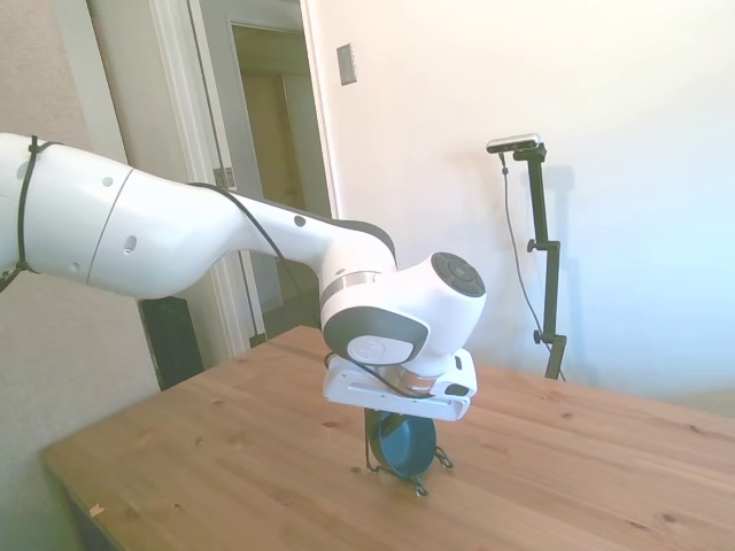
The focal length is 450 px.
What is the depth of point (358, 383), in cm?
59.2
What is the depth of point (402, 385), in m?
0.549
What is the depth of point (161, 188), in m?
0.386
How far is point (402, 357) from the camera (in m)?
0.486
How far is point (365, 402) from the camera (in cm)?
61.3
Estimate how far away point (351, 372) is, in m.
0.573
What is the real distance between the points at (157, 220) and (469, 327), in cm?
32.2
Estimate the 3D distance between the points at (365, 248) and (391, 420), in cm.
27.8
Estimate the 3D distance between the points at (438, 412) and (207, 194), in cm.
41.1
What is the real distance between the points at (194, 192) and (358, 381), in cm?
31.1
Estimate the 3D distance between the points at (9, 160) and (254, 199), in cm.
21.3
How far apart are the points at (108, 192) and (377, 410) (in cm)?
43.6
